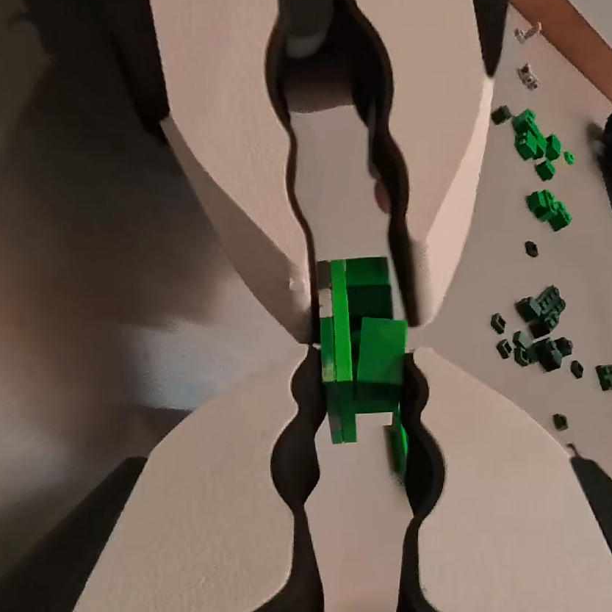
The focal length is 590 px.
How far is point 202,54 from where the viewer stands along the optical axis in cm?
13.5

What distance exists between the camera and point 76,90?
0.197 metres

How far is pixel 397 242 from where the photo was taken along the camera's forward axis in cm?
13.3

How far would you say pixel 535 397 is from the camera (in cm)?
29.3

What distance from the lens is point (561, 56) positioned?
1.755 ft

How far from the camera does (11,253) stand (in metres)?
0.161

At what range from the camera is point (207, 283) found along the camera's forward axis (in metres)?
0.195

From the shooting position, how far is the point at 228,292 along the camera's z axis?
0.198 m

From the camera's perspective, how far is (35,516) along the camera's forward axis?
0.135 m
